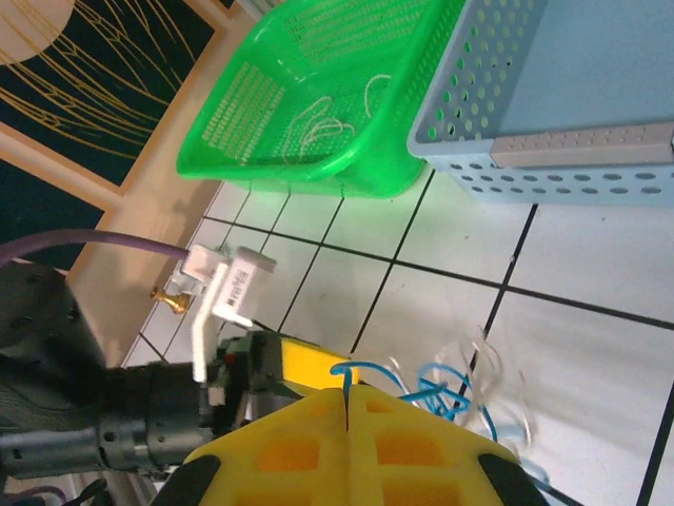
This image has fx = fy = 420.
Seen from the camera, the point at 134,150 lies at a depth of 0.647 meters.
From where the picture was taken, the point at 506,354 is about 0.256 meters away.
In this photo, of the point at 603,174 and the point at 320,442, the more distant one is the point at 603,174.
A straight line from the point at 261,160 to the point at 320,442 would be 0.556 meters long.
